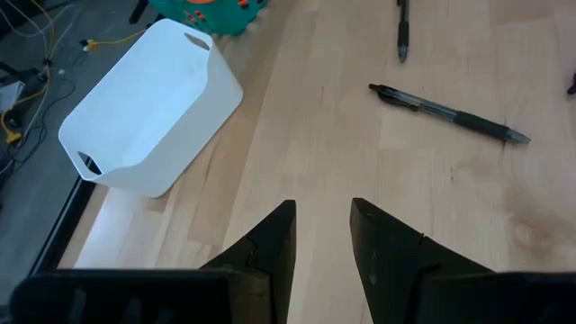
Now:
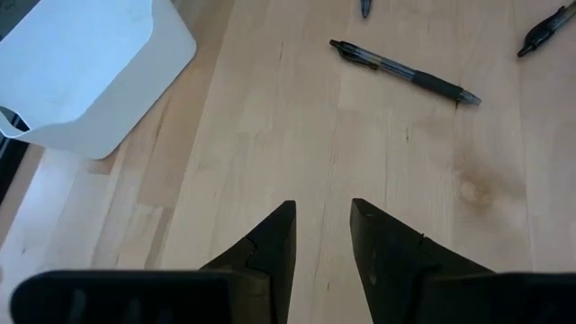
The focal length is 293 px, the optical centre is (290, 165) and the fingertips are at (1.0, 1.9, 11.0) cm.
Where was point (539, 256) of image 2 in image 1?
out of view
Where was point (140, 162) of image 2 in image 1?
[191, 201]
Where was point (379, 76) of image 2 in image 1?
[420, 116]
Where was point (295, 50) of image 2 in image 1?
[335, 94]
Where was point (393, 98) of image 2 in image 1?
[435, 138]
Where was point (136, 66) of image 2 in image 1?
[192, 113]
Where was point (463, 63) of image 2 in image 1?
[508, 102]
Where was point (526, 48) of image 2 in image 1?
[574, 86]
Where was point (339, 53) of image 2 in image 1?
[379, 96]
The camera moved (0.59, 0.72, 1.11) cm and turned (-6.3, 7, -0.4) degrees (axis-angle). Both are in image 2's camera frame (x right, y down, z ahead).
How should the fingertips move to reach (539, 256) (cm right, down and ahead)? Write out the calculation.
In image 1: out of view, so can't triangulate
Estimated depth ≈ 18.8 cm
Right of the camera ≈ 16.2 cm
Down from the camera ≈ 6.0 cm
From the fingertips = (right, down, depth) - fingertips = (16.2, 6.0, 18.8) - (1.0, 1.9, 11.0) = (15.2, 4.1, 7.8) cm
If I closed now, would that point be between the fingertips? no
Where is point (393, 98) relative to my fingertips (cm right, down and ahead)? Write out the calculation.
In image 1: (435, 138)
Lens distortion: small, but the shift is too small to rely on once the turn is undone
Estimated depth ≈ 25.2 cm
Right of the camera = (x - centre x) × depth / focal length = (393 - 290) × 25.2 / 293 = 8.9 cm
Down from the camera = (y - centre y) × depth / focal length = (98 - 165) × 25.2 / 293 = -5.8 cm
From the fingertips = (right, down, depth) - fingertips = (8.9, -5.8, 25.2) - (1.0, 1.9, 11.0) = (7.9, -7.7, 14.2) cm
If I closed now, would that point be between the fingertips? no
